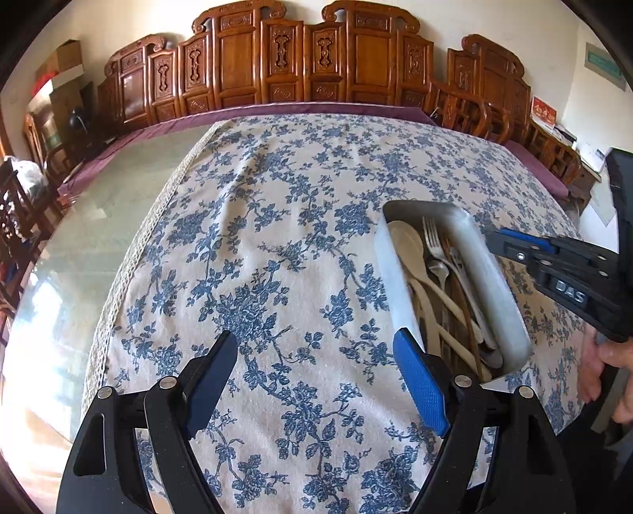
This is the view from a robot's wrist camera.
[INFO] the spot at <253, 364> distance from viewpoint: 20.3 cm
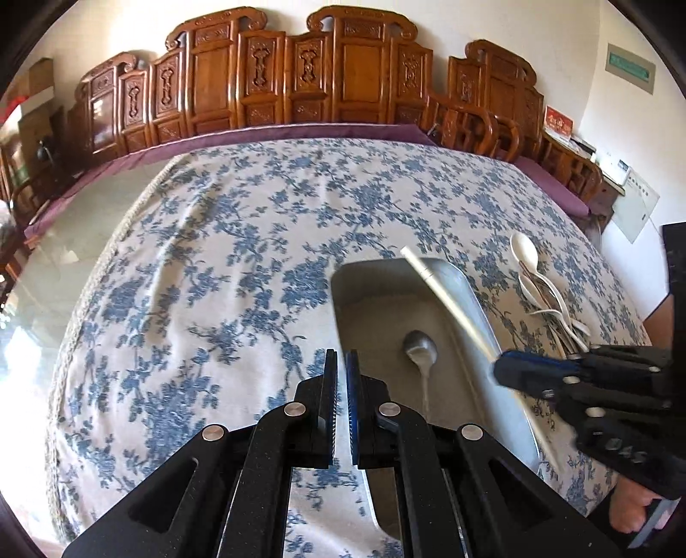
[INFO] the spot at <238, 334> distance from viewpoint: 22.8 cm
